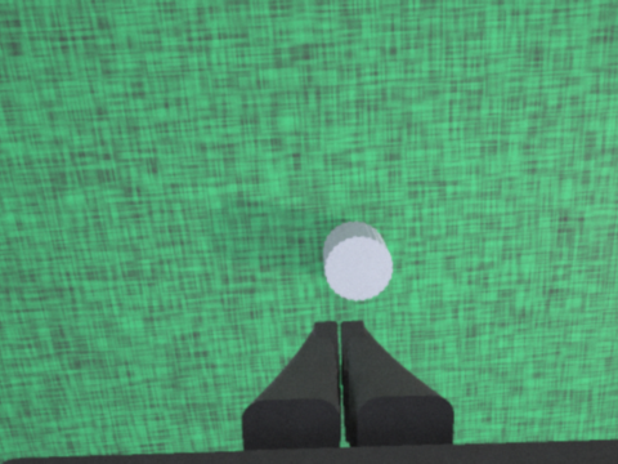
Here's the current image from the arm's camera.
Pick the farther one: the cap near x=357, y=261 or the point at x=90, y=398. the point at x=90, y=398
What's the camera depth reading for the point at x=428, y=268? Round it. 31 centimetres
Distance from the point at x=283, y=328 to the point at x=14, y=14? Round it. 23 centimetres
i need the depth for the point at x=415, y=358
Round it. 33 centimetres
